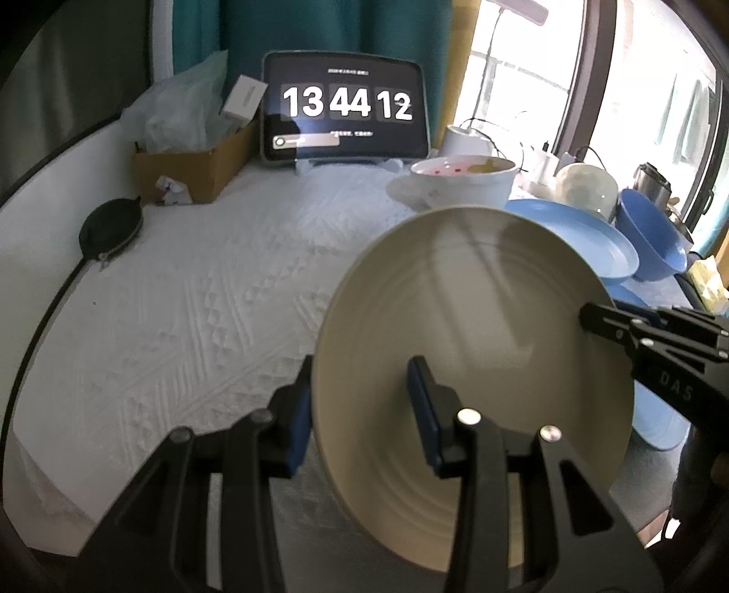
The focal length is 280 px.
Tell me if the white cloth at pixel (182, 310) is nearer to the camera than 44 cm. Yes
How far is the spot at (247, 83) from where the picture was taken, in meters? Somewhere near 0.226 m.
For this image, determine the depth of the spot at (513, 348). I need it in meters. 0.141 m from the camera.
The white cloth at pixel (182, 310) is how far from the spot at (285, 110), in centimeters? I'd say 28.9 cm.
